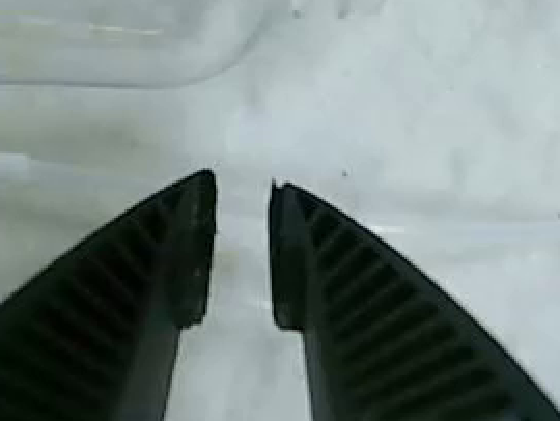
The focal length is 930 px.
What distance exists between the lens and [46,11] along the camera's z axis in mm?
145

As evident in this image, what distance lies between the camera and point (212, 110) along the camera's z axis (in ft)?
0.490

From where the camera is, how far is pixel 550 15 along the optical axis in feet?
0.517

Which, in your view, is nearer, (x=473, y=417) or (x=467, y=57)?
(x=473, y=417)

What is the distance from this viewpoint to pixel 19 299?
0.355 feet

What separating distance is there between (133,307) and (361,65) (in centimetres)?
6.3

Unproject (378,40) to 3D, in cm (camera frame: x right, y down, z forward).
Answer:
(1.6, -2.8, 15.3)

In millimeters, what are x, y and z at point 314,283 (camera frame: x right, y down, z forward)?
(4, 9, 116)

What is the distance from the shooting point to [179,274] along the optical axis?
0.393 ft

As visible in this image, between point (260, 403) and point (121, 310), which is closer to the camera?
point (121, 310)

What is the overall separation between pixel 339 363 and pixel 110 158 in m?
0.061

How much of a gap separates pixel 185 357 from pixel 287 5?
2.31 inches

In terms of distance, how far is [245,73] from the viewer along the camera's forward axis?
0.493 ft

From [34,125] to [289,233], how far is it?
47 mm

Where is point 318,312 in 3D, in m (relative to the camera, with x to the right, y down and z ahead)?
(0.004, 0.012, 0.111)

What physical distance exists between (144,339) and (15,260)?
1.84 inches

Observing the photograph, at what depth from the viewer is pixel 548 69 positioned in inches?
6.19

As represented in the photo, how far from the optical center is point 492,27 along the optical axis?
0.156 meters

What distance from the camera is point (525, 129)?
15.6cm

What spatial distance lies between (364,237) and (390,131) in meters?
0.035
